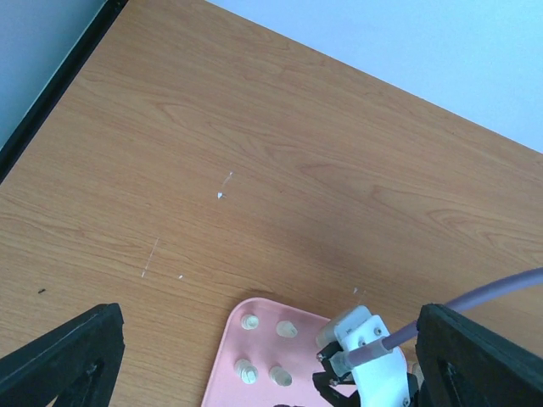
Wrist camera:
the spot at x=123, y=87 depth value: 16.7 inches
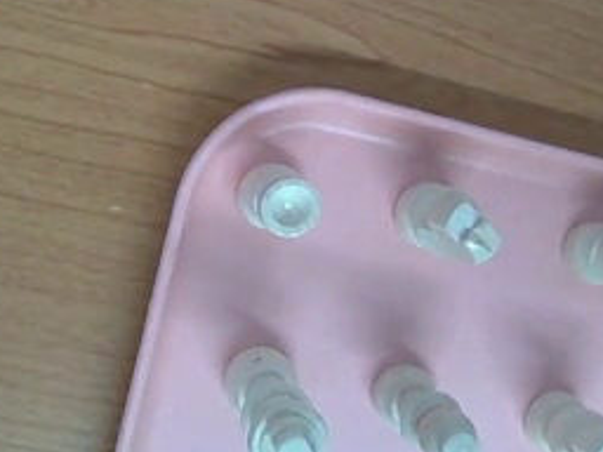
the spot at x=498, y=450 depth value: 10.0 inches
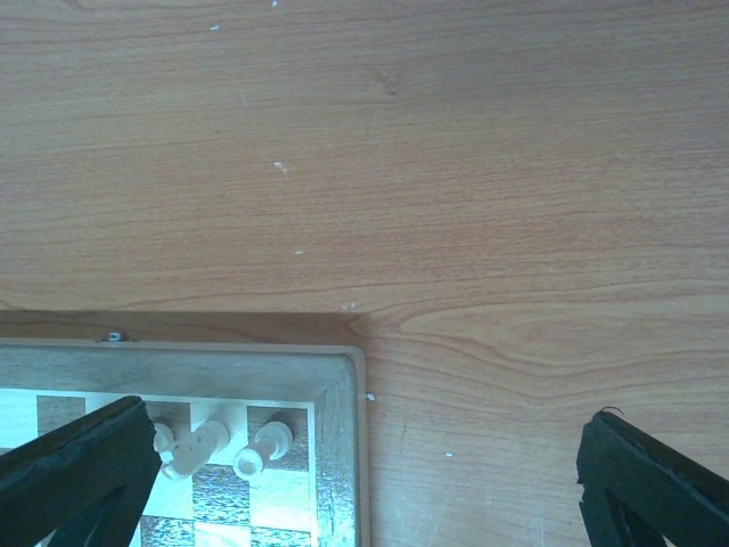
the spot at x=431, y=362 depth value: 8.7 inches
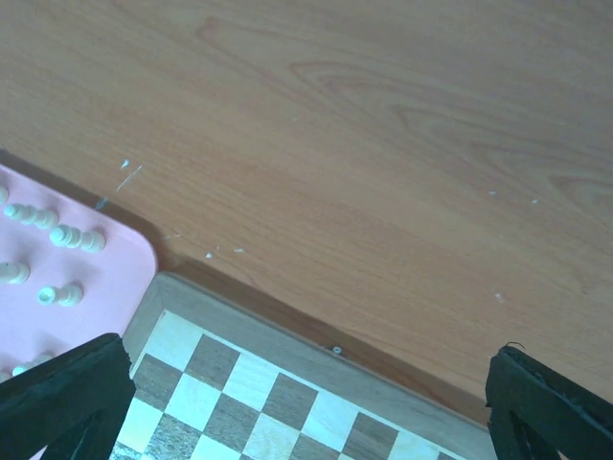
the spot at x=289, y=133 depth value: 12.5 inches
